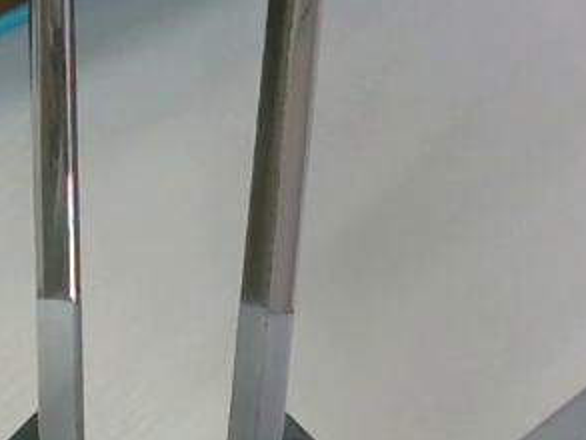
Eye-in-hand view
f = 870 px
range to the spot at pixel (435, 237) (m) ... 0.306
the spot at pixel (473, 53) farther than the spot at pixel (291, 81) by (m) ... 0.190
lens-to-spot at pixel (475, 107) distance (m) ... 0.298
camera proximity the spot at pixel (55, 125) vs the spot at pixel (509, 251) ... spot at pixel (55, 125)
